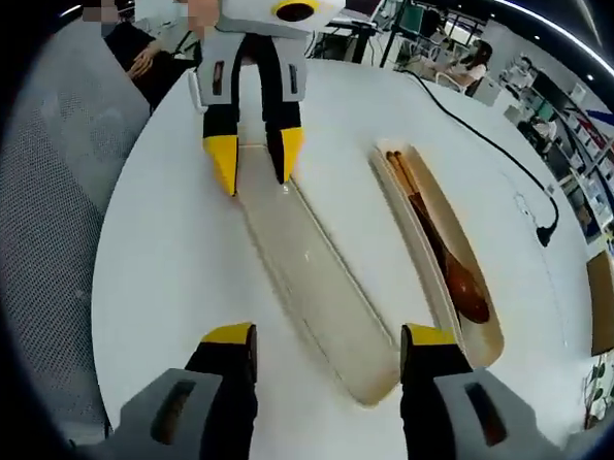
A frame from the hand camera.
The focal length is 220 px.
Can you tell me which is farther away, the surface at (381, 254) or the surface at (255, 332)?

surface at (381, 254)

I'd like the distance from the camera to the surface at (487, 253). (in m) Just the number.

0.180

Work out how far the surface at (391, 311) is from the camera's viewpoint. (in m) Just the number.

0.144

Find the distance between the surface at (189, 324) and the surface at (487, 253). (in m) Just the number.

0.289

